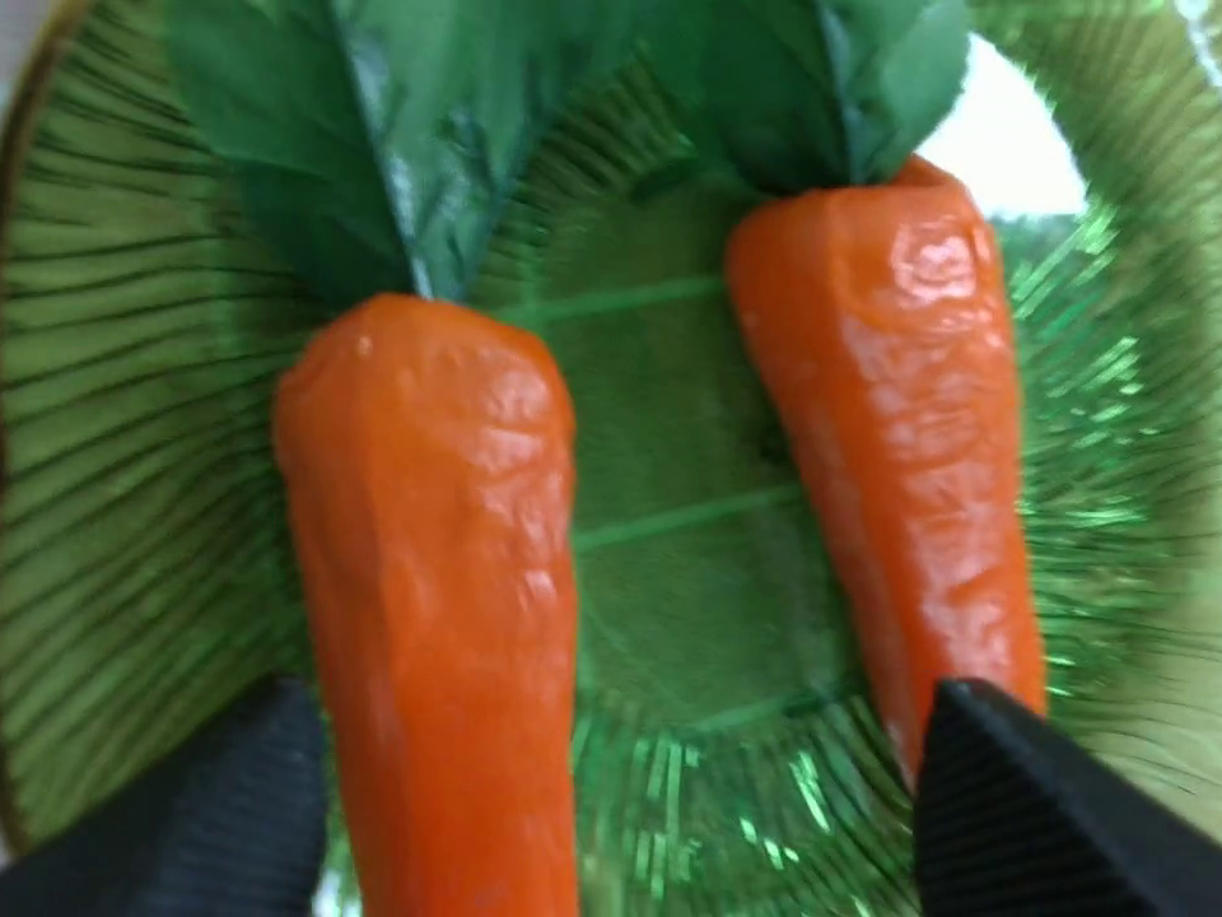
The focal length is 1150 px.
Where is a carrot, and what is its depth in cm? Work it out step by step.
Position in the image: (866, 278)
Edges: (812, 504), (1018, 429)
Size in pixels = sqrt((1018 - 812)**2 + (504 - 429)**2) = 219 px
Physical size ~ 3.5 cm
Depth = focal length * physical size / size in pixels = 1150 * 3.5 / 219 = 18.4 cm
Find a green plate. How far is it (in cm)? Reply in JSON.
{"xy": [1199, 201], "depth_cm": 22.7}
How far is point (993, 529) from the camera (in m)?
0.186
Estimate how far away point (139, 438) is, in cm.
16.0
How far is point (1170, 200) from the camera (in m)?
0.227
